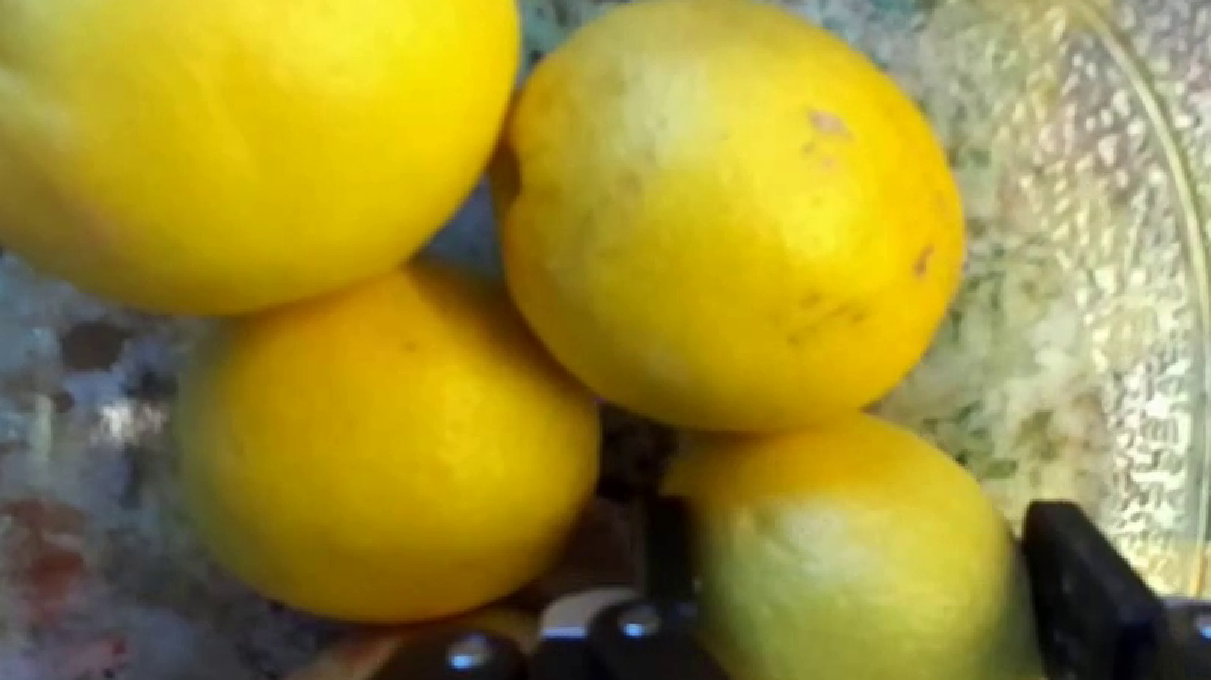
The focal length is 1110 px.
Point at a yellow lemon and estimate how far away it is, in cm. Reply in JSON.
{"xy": [732, 204], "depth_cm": 12.8}
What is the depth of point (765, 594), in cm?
15.2
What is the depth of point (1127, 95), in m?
0.17
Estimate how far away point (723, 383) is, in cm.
13.9
